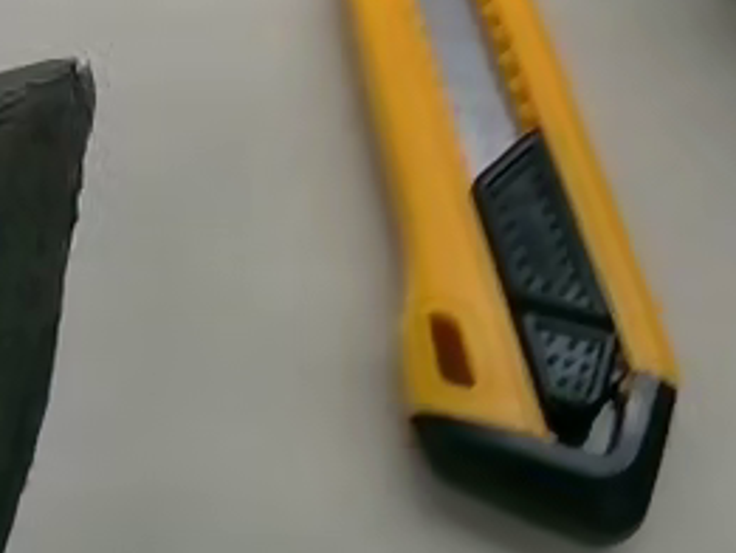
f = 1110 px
camera to the knife @ 489,165 distance pls
Measure in centimetres.
=> 17.1 cm
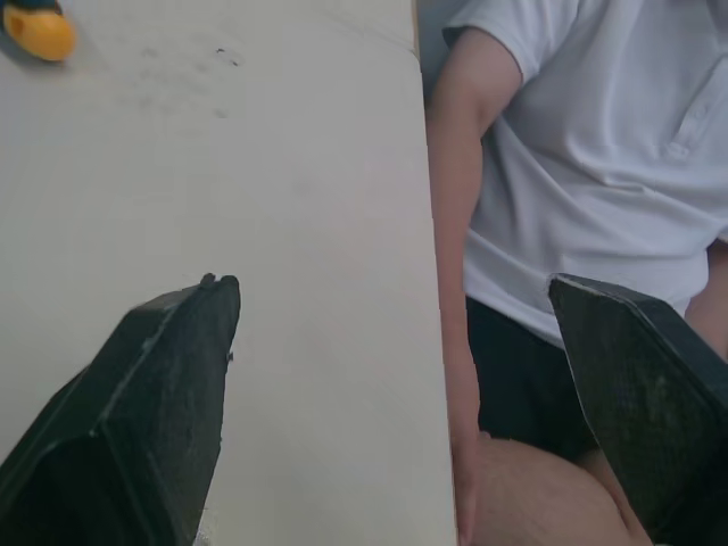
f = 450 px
camera to the person @ 590,138 distance pls
Measure in centimetres.
=> 50.4 cm
